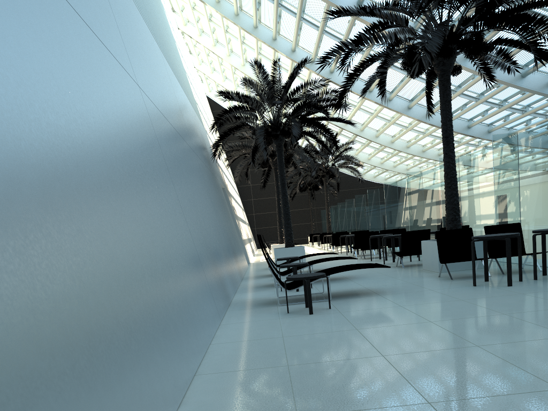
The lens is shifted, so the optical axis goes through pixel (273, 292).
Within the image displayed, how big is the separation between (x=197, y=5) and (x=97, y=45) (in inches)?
877

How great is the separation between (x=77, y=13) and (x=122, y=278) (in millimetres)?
2720

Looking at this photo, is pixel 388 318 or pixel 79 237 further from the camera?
pixel 388 318

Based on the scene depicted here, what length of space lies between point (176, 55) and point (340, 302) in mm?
13553

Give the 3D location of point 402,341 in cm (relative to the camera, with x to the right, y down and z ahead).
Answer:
(122, 46, 444)

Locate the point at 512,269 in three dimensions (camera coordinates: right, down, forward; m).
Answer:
(4.59, -0.44, 8.96)

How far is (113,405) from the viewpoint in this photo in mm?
2228

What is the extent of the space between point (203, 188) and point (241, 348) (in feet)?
20.6

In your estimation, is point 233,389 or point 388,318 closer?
point 233,389

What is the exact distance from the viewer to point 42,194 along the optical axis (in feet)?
7.27

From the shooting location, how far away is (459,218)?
9947 millimetres

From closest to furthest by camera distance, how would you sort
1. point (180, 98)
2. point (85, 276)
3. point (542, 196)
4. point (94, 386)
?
point (94, 386) → point (85, 276) → point (542, 196) → point (180, 98)

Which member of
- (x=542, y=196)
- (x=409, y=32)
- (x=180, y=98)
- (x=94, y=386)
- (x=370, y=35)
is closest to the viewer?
(x=94, y=386)

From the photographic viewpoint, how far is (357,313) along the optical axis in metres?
6.08

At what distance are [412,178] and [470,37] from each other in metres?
6.16

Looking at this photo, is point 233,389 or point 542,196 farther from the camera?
point 542,196

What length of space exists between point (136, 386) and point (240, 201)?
110 feet

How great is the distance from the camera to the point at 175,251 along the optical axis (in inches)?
193

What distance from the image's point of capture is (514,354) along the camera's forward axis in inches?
145

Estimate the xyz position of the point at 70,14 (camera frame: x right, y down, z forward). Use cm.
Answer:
(-167, -229, 383)

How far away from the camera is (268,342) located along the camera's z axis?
4955 millimetres

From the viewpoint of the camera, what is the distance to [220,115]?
14.9 metres

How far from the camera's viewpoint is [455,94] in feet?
59.0
